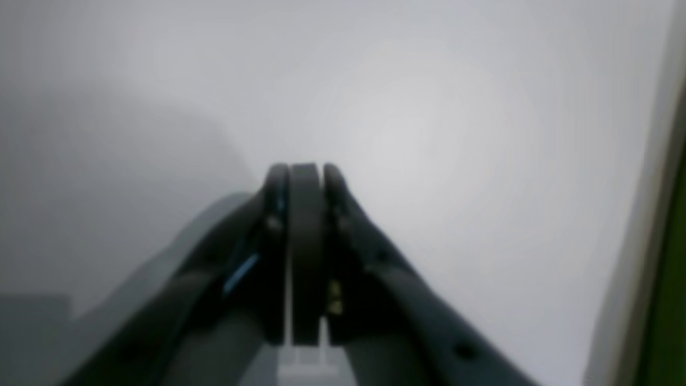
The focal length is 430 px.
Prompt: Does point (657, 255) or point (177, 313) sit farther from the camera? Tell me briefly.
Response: Point (657, 255), I'd say.

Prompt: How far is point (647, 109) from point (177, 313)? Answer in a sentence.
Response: The distance is about 180 millimetres.

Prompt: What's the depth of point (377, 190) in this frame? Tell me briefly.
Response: 140 millimetres, roughly.

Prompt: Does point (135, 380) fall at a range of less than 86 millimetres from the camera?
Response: yes

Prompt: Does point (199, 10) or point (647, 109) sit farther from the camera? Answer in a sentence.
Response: That would be point (647, 109).

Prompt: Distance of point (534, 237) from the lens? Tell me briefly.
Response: Estimated at 153 millimetres.

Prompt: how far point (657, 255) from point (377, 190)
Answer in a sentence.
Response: I get 108 millimetres.

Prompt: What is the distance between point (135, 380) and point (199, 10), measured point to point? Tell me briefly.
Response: Estimated: 117 millimetres.

